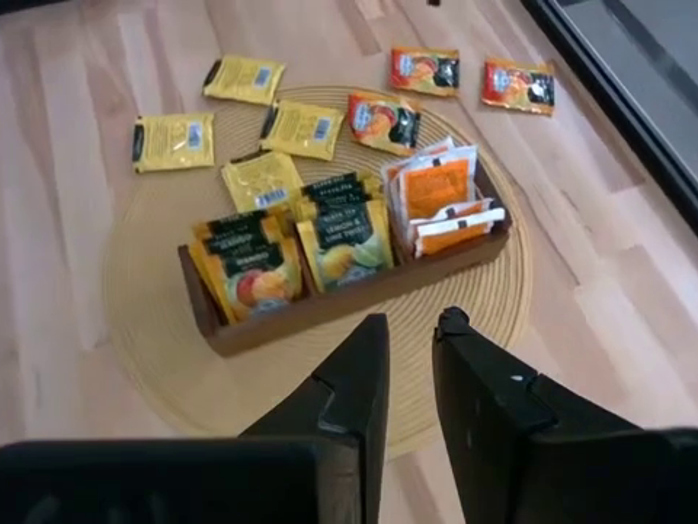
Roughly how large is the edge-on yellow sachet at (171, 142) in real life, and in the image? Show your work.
Physical size ≈ 7.6 cm
Endpoints: (133, 145), (212, 139)
Apparent size = sqrt((212 - 133)^2 + (145 - 139)^2) = 79 px
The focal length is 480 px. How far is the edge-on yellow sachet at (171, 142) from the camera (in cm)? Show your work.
Distance = focal length * physical size / apparent size = 480 * 7.6 / 79 = 46.2 cm
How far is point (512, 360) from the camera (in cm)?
8.1
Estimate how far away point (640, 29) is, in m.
1.788
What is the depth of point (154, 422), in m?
0.355
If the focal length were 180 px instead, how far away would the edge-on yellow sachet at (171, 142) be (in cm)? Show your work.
Distance = focal length * physical size / apparent size = 180 * 7.6 / 79 = 17.3 cm
